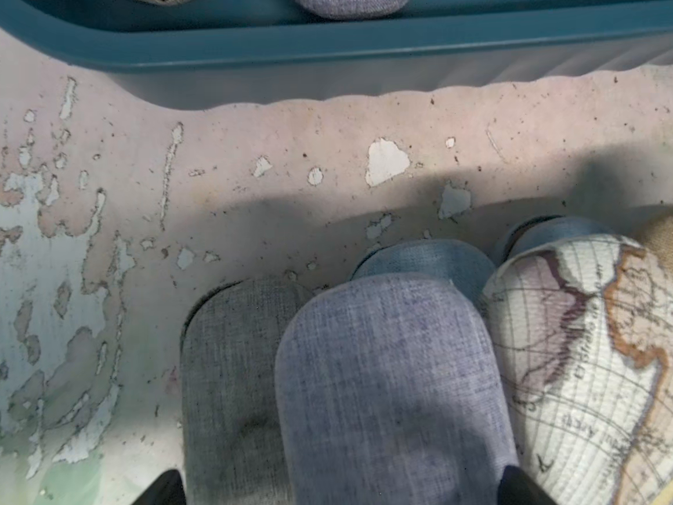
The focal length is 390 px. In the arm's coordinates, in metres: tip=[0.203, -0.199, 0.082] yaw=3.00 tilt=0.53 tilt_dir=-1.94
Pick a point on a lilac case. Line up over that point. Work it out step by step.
Lilac case: pixel (392, 392)
Where the gripper would land: (342, 470)
Gap right in the picture: about 0.012 m
Gap up in the picture: about 0.018 m
Picture right, in the arm's axes = (cos(yaw), sin(yaw)) = (cos(3.00), sin(3.00)) = (-0.990, 0.141)
Picture up, in the arm's axes = (-sin(yaw), cos(yaw)) = (-0.141, -0.990)
Move = gap right * picture right + gap up * picture up = 0.012 * (-0.990, 0.141) + 0.018 * (-0.141, -0.990) = (-0.014, -0.016) m
New position = tip + move = (0.203, -0.199) + (-0.014, -0.016) = (0.189, -0.215) m
Distance to move = sqrt((-0.014)^2 + (-0.016)^2) = 0.021 m
Lined up already (within 0.02 m)? 0.021 >= 0.02, so no
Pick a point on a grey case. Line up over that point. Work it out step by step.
Grey case: pixel (237, 392)
Where the gripper would land: (342, 470)
Gap right in the picture: about -0.030 m
Gap up in the picture: about 0.007 m
Picture right, in the arm's axes = (cos(yaw), sin(yaw)) = (cos(3.00), sin(3.00)) = (-0.990, 0.141)
Picture up, in the arm's axes = (-sin(yaw), cos(yaw)) = (-0.141, -0.990)
Move = gap right * picture right + gap up * picture up = -0.030 * (-0.990, 0.141) + 0.007 * (-0.141, -0.990) = (0.029, -0.011) m
New position = tip + move = (0.203, -0.199) + (0.029, -0.011) = (0.232, -0.210) m
Distance to move = sqrt(0.029^2 + (-0.011)^2) = 0.031 m
Lined up already (within 0.02 m)? 0.031 >= 0.02, so no
